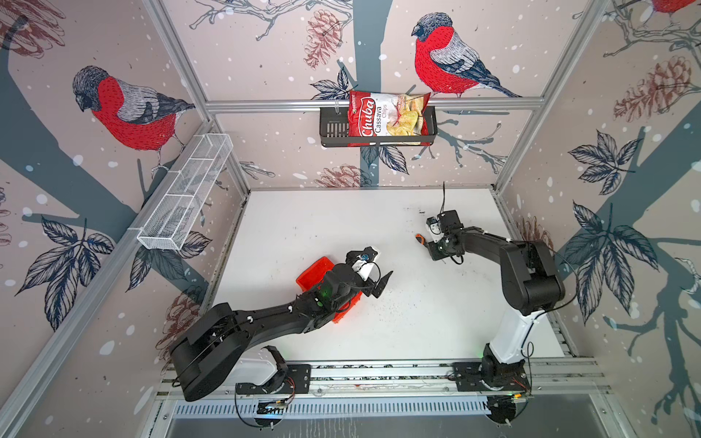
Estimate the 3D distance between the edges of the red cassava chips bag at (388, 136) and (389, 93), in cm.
13.5
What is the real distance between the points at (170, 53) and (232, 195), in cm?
56.2
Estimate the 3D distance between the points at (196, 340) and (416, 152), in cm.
99.4
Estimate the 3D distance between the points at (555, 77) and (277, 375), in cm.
121.0
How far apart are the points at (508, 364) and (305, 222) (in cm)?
81.9
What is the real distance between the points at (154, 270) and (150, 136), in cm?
37.1
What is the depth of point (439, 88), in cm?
93.8
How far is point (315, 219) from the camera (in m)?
1.120
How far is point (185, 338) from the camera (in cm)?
44.8
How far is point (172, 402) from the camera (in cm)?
72.3
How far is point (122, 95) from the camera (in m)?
0.646
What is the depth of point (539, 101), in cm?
93.8
